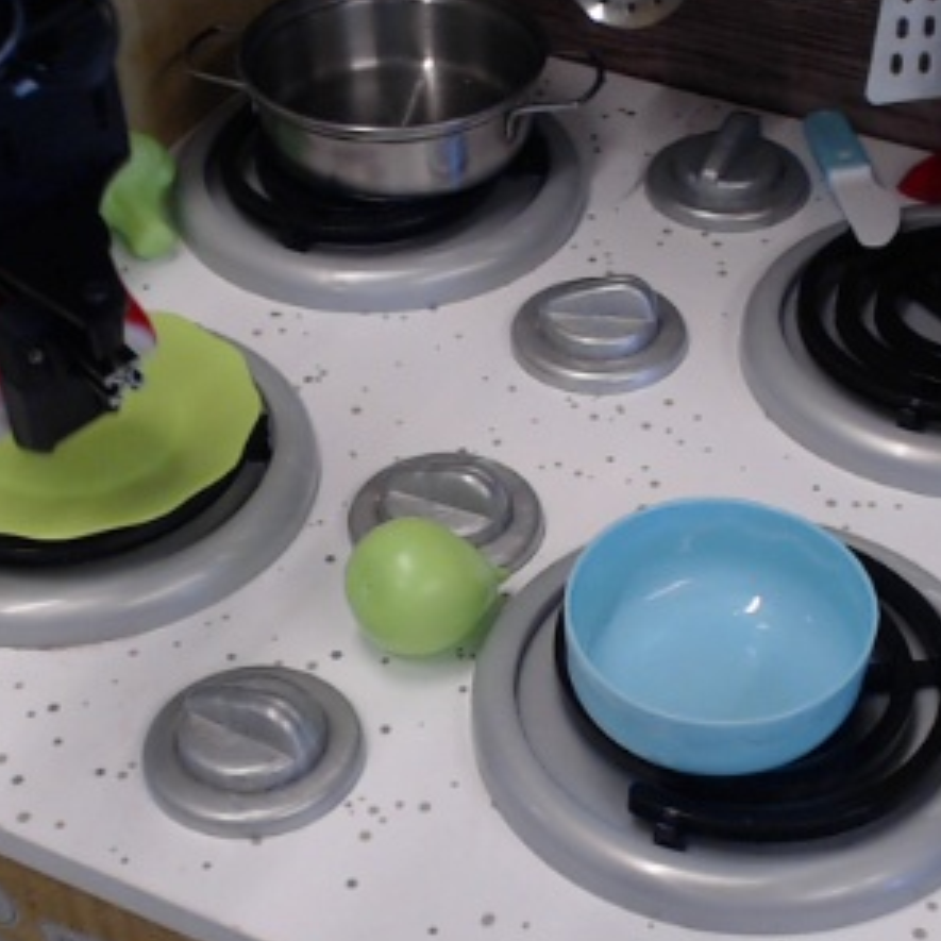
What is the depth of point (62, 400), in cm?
46.5
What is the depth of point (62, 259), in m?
0.423
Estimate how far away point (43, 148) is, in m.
0.422
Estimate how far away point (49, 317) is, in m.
0.430
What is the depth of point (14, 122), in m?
0.410
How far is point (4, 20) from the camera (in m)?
0.396
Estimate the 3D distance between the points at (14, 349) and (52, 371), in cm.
1.1
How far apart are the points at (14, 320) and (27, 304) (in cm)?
0.5
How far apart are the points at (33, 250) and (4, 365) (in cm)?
3.3
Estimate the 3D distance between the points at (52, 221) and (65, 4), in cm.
4.8
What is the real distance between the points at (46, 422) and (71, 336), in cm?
2.9
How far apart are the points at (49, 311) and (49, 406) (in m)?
0.028
